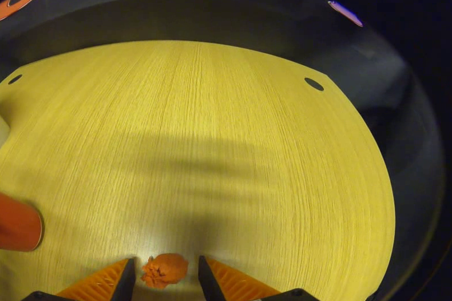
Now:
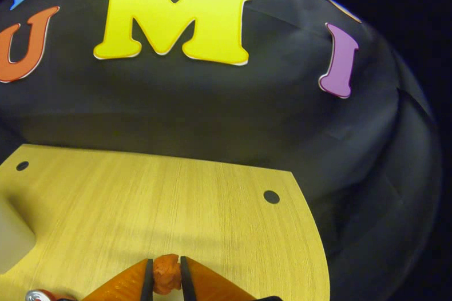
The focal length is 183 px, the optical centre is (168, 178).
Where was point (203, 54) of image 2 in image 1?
out of view
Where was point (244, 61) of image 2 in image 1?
out of view
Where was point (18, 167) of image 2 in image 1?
[9, 82]
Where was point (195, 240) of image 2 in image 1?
[231, 102]
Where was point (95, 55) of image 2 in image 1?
out of view
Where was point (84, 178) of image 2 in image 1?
[80, 65]
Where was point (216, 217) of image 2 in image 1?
[253, 84]
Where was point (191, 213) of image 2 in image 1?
[220, 78]
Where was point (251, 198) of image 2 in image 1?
[289, 80]
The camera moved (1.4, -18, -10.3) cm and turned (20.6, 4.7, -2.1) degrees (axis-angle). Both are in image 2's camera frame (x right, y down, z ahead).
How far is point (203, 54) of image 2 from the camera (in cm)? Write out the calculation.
Same point in image 1: out of view, so can't triangulate
Depth ≈ 30.9 cm
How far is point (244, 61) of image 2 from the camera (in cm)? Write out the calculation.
Same point in image 1: out of view, so can't triangulate
Depth ≈ 30.6 cm
